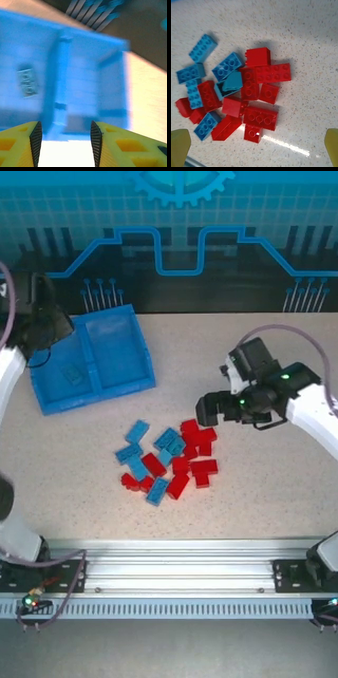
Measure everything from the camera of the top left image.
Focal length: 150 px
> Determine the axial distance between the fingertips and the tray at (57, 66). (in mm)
211
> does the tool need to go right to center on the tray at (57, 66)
no
